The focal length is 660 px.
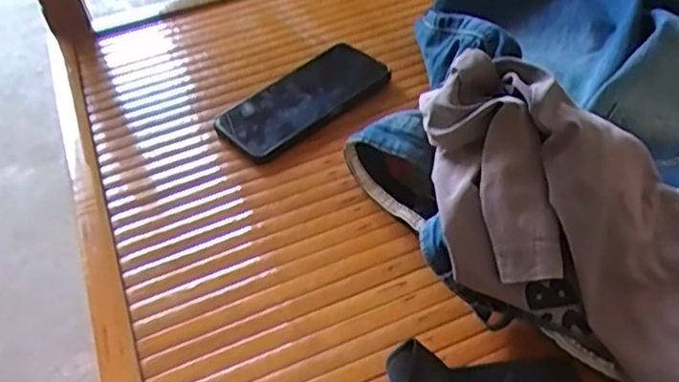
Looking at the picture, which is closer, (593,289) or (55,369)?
(593,289)

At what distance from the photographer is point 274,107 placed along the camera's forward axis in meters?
0.61

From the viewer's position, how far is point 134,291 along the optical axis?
504 millimetres

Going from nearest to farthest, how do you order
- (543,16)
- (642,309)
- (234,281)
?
(642,309) → (234,281) → (543,16)

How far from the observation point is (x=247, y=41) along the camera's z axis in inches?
27.32

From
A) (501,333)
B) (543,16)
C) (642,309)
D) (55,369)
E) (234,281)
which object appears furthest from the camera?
(55,369)

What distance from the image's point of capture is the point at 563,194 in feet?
1.30

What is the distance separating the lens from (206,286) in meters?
0.50

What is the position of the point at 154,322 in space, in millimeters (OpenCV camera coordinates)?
(-134, 95, 477)

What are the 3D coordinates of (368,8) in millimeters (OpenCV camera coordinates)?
(33, -207, 746)

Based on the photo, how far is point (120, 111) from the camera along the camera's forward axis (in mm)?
664

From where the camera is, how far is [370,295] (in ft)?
1.57

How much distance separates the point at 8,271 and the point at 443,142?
72.8 cm

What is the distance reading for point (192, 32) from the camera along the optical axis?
73.7 centimetres

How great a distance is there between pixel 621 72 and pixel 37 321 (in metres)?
0.76

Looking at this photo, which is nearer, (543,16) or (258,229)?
(258,229)

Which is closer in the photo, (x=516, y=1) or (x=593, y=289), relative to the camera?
(x=593, y=289)

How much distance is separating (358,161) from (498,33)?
0.15 m

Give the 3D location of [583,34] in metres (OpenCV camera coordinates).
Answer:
(0.225, -0.144, 0.608)

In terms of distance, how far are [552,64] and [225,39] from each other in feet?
1.11

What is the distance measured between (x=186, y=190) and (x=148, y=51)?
0.742ft

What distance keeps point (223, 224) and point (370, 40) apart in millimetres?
270

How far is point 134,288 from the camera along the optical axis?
0.51 m
